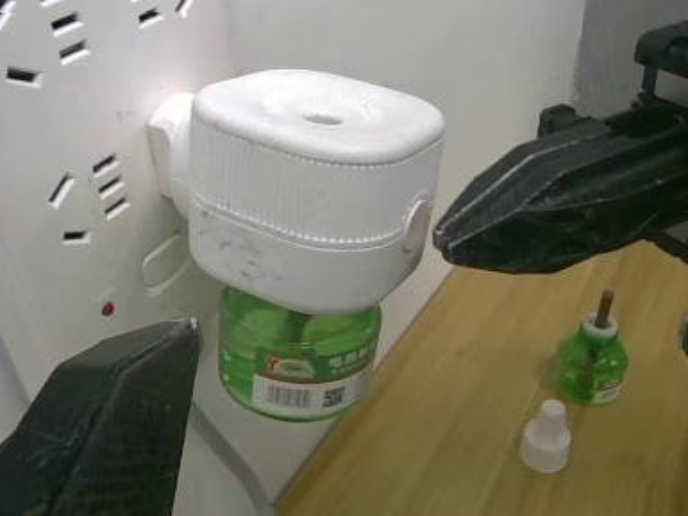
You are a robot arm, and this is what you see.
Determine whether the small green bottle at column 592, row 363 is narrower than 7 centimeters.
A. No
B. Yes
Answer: B
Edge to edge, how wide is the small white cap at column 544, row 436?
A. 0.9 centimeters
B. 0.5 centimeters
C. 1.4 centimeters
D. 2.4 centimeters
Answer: D
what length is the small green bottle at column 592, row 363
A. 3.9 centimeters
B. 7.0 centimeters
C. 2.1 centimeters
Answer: B
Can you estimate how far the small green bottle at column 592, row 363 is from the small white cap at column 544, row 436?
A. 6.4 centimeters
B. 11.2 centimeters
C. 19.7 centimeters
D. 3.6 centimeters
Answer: A
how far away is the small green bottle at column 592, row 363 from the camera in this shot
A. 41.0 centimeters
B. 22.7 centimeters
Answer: A
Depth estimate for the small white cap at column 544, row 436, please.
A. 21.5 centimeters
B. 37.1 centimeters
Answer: B
